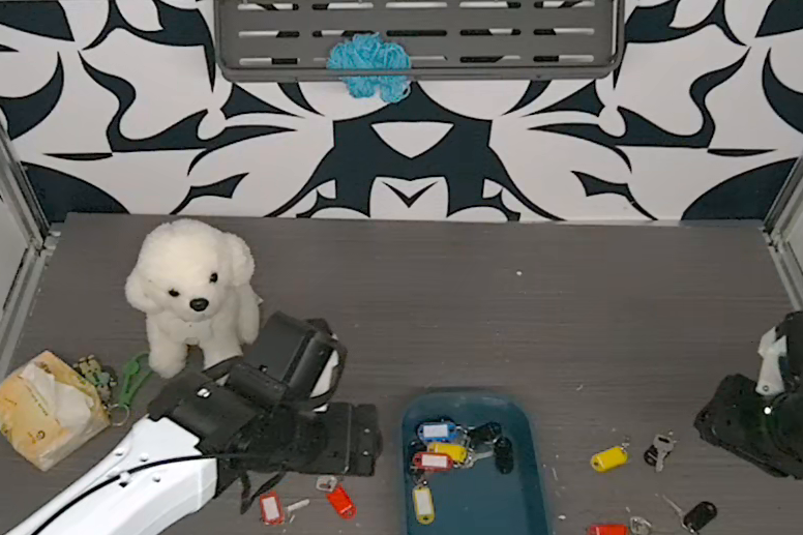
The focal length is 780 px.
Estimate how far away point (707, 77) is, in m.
1.083
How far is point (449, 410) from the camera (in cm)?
101.5
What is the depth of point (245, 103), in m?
1.092
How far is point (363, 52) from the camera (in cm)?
92.0
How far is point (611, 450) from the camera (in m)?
0.975
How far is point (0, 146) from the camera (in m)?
1.111
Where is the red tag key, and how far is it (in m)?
(640, 530), 0.916 m
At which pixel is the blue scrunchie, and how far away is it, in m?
(361, 51), 0.920 m
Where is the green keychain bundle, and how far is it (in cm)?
(116, 391), 102.7 cm
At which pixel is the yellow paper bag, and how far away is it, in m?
(48, 408), 0.959 m
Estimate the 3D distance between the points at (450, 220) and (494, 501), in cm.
48.8
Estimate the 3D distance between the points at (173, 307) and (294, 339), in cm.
36.2
